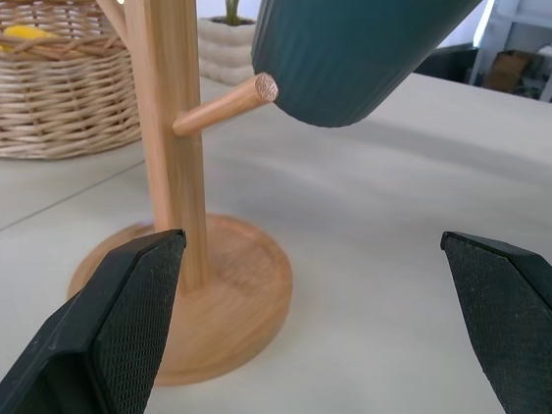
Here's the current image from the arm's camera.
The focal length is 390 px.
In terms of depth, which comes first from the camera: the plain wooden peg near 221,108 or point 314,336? The plain wooden peg near 221,108
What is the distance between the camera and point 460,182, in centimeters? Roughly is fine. 37 cm
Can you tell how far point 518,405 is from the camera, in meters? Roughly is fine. 0.07 m
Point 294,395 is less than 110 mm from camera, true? Nope
